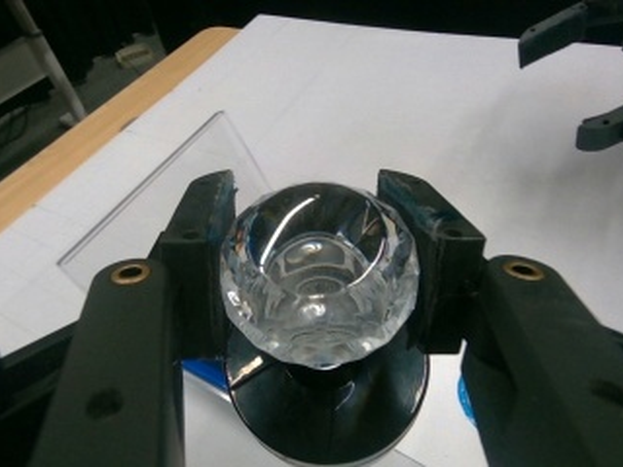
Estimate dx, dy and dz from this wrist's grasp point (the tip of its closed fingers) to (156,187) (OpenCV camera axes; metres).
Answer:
(-0.086, -0.021, 0.127)

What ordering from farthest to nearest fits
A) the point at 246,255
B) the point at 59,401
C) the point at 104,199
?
the point at 104,199
the point at 246,255
the point at 59,401

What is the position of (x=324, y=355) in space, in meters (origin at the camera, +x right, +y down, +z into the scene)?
(0.002, 0.025, 0.086)

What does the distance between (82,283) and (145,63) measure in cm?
218.8

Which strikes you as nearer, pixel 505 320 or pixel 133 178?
pixel 505 320

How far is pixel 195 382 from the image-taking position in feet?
0.803

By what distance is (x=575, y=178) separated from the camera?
1.087 ft

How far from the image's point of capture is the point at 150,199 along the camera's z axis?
0.233 m

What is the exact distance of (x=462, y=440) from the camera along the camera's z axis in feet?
0.708

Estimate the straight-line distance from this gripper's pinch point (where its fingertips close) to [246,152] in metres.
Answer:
0.190

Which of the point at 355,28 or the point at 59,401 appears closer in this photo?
the point at 59,401

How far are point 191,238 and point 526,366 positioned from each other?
6.2 cm

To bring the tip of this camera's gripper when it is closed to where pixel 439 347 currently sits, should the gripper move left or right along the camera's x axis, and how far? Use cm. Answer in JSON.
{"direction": "right", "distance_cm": 3.0}

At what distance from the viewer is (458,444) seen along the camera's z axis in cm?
21.5

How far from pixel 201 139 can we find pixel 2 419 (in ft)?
0.707

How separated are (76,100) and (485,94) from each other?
65.53 inches

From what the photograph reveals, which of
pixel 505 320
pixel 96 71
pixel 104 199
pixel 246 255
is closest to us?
pixel 505 320

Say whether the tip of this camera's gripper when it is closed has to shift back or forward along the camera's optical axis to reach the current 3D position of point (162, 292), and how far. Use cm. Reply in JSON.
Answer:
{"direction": "back", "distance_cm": 3.5}

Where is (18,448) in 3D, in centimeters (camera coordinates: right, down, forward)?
(-4.5, 3.3, 6.1)

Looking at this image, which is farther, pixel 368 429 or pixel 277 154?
pixel 277 154

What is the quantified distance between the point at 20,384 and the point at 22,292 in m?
0.289

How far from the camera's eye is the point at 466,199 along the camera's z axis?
0.325m

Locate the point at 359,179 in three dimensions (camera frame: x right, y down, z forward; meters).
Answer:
(0.038, -0.044, 0.349)

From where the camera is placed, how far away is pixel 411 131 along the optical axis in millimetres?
386

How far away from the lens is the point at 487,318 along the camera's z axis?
7.9 cm

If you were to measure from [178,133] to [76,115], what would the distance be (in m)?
1.508

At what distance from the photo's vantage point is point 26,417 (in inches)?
2.44
